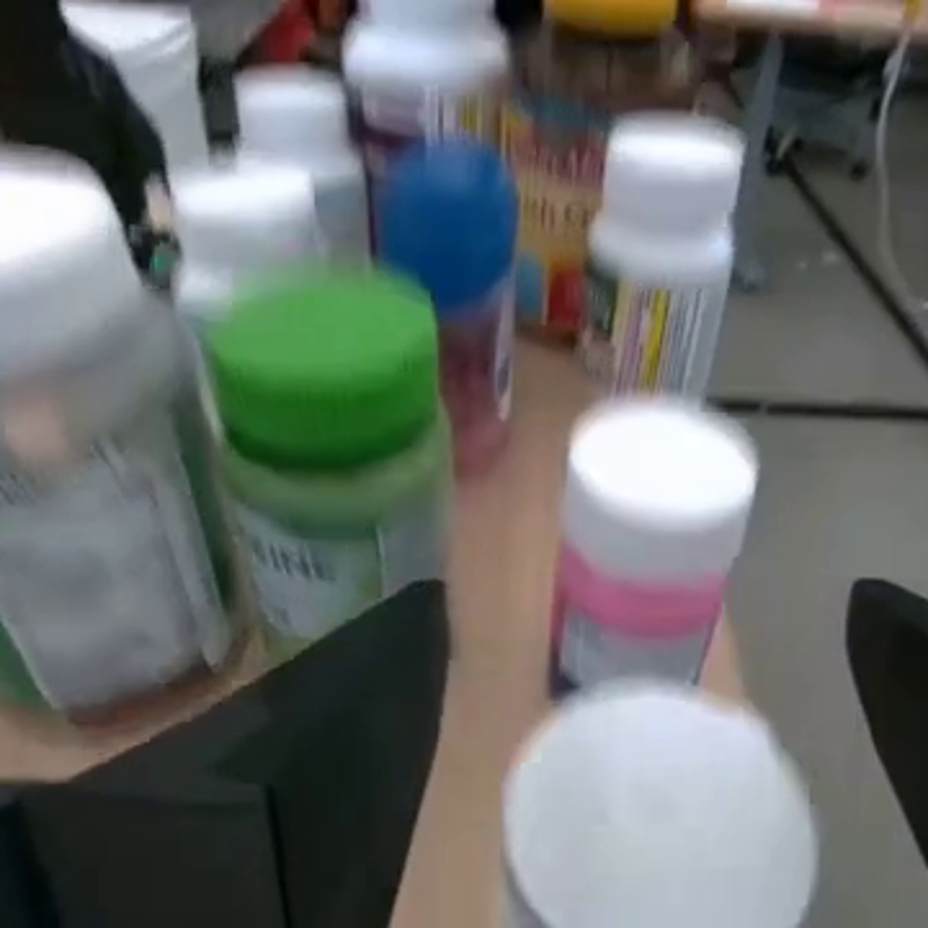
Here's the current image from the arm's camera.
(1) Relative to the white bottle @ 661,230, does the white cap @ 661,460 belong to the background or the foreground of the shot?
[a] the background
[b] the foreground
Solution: b
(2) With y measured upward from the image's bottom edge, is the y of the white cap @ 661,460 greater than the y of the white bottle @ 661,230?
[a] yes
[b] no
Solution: b
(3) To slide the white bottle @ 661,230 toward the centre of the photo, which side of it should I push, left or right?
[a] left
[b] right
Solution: b
